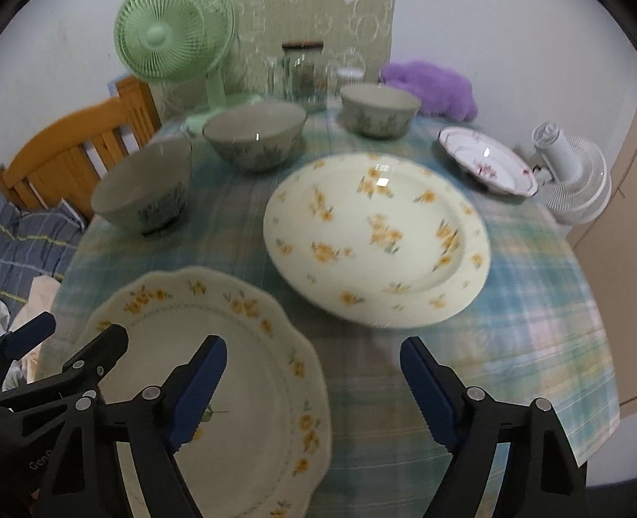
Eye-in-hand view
Looking at the spot at pixel (276, 316) and the spot at pixel (306, 187), the camera sits closer to the spot at pixel (276, 316).
The spot at pixel (284, 113) lies at roughly 0.303 meters from the camera.
Straight-line distance, the spot at pixel (431, 397) to the spot at pixel (276, 316): 0.111 meters.
The scene depth at the spot at pixel (201, 373) is 0.082 meters.
In this image, the spot at pixel (535, 279) is behind the spot at pixel (431, 397) by roughly 0.144 meters.
As the crow flies, the spot at pixel (306, 187) to the spot at pixel (284, 113) is 0.137 meters.
The 3D distance between the spot at pixel (198, 464) and the spot at pixel (535, 279) comes to 0.363 meters.
By my estimate, the spot at pixel (198, 464) is 0.122 meters from the camera.
